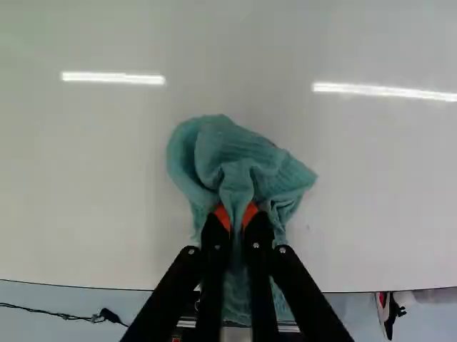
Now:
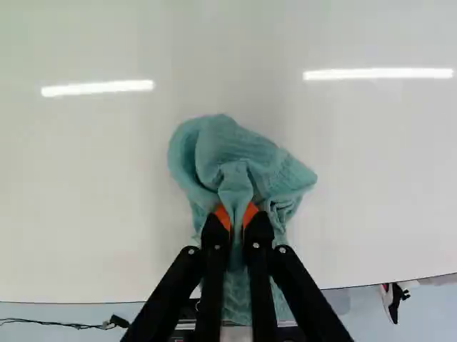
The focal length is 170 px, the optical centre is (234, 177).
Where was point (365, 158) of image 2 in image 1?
[406, 162]
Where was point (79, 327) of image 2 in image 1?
[67, 317]
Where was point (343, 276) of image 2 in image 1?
[372, 280]
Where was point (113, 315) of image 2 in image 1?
[104, 309]
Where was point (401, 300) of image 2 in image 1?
[397, 316]
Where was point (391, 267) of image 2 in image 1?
[418, 274]
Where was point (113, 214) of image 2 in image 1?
[148, 196]
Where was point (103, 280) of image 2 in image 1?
[128, 264]
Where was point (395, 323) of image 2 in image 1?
[390, 338]
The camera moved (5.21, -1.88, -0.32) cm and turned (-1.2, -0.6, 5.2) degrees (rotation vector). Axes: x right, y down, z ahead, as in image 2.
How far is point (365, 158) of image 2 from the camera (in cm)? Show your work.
Match in image 1: (406, 162)
Lens distortion: small
Corrected for the turn = (406, 162) rotated by (1.2, 0.6, -5.2) degrees = (408, 142)
Parallax in x = 408 - 365 = 43 px
Pixels from centre = 408 - 234 = 174 px
Depth = (focal length * move right - pixels from centre * move ahead) / parallax = (170 * 5.21 - 174 * (-0.32)) / 43 = (885.7 - (-55.68)) / 43 = 941.38 / 43 = 21.9 cm
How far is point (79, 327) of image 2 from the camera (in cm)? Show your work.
Match in image 1: (67, 317)
Lens distortion: too large to triangulate
Estimated depth ~ 110.7 cm
